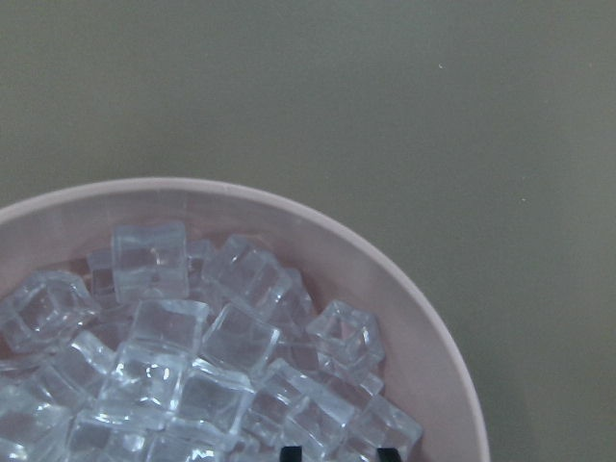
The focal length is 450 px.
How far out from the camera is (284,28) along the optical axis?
9.20 inches

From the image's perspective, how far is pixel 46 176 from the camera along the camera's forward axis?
0.664ft

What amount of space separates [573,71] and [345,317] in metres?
0.229

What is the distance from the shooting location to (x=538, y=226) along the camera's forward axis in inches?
10.74

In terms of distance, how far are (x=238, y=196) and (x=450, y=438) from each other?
4.54 inches

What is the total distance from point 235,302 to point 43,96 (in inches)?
5.26

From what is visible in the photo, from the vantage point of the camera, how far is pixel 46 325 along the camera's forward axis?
157mm

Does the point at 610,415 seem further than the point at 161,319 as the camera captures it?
Yes

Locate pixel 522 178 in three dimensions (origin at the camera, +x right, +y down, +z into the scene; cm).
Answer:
(12.9, -3.3, 27.0)

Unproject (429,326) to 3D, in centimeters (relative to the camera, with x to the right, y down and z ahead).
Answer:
(4.1, 3.1, 15.0)

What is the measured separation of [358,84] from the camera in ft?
0.800

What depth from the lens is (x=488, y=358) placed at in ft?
0.856

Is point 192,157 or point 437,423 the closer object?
point 437,423

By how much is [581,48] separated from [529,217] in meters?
0.117

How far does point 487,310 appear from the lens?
262mm

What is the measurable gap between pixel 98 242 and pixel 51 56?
0.358 feet

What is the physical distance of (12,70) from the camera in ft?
0.655

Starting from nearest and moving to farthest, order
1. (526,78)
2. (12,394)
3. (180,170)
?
(12,394) < (180,170) < (526,78)

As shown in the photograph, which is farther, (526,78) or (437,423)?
(526,78)

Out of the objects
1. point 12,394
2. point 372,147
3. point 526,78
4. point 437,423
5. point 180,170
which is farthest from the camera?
point 526,78

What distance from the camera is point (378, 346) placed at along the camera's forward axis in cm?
17.7

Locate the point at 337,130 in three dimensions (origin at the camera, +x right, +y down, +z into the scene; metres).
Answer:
(0.015, -0.055, 0.240)
